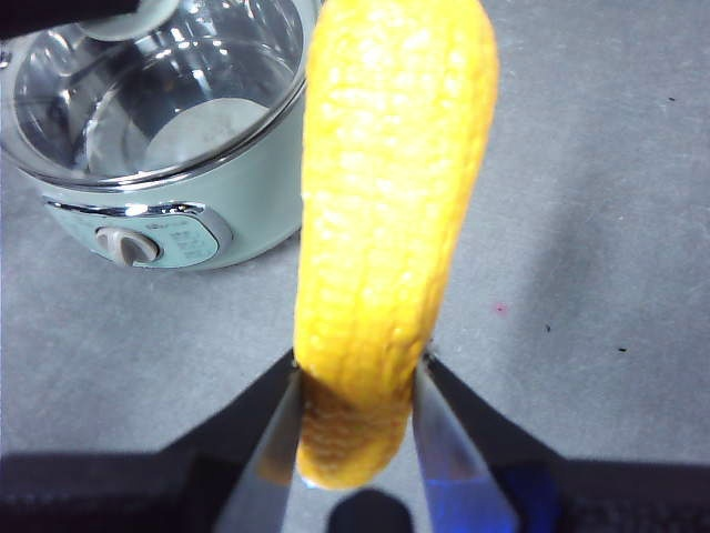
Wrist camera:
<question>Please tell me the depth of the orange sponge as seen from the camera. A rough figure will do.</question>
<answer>I can't find the orange sponge in this picture.</answer>
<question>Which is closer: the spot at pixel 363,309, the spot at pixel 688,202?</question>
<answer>The spot at pixel 363,309</answer>
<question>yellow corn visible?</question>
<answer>Yes</answer>
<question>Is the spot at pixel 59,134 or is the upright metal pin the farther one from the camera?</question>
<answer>I can't answer that: there isn't an upright metal pin in the photo.</answer>
